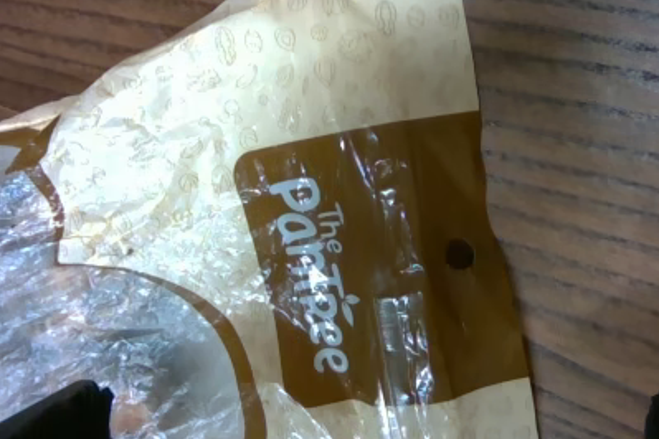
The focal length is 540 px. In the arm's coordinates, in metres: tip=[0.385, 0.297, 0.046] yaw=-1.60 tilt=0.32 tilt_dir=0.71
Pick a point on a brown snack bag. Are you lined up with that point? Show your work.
Brown snack bag: pixel (215, 248)
Spot straight below the gripper: (427, 325)
Gap right in the image ≈ -0.056 m
Gap up in the image ≈ 0.016 m
Image right, in the arm's axes = (cos(yaw), sin(yaw)) = (cos(-1.60), sin(-1.60)) = (-0.029, -1.000)
Image up, in the arm's axes = (-sin(yaw), cos(yaw)) = (1.000, -0.029)
Move = gap right · image right + gap up · image up = -0.056 · (-0.029, -1.000) + 0.016 · (1.000, -0.029) = (0.018, 0.056) m
Goal = tip + move = (0.385, 0.297) + (0.018, 0.056) = (0.403, 0.353) m
Length of the move = √(0.018² + 0.056²) = 0.059 m
Lined up (within 0.02 m)? 0.059 ≥ 0.02, so no
